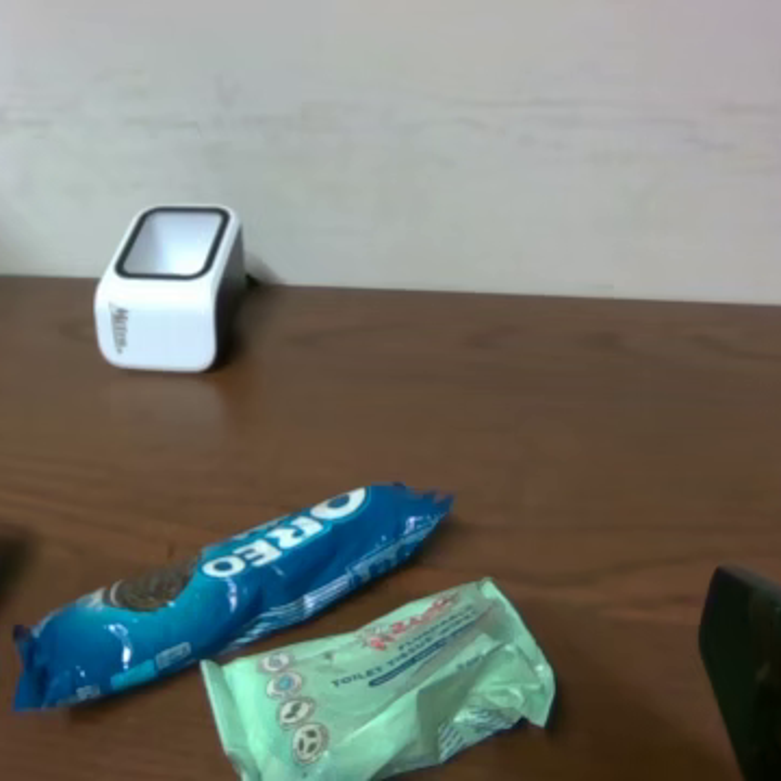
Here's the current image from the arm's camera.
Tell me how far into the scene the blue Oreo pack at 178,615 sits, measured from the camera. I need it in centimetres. 27.4 centimetres
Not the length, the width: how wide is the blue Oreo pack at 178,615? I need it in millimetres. 41 millimetres
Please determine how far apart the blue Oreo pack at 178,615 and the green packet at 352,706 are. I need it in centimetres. 7.9 centimetres
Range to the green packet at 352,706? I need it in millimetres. 235 millimetres
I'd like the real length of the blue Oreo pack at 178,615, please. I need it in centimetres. 19.0 centimetres
